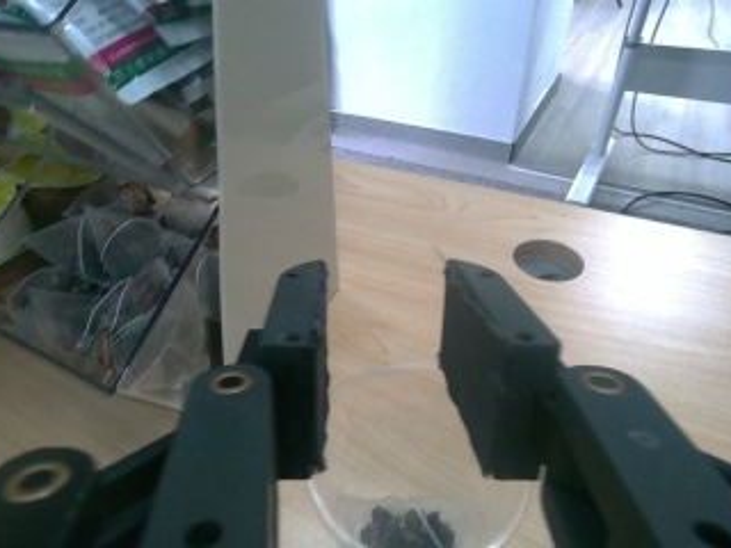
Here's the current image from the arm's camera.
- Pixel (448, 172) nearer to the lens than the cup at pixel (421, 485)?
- nope
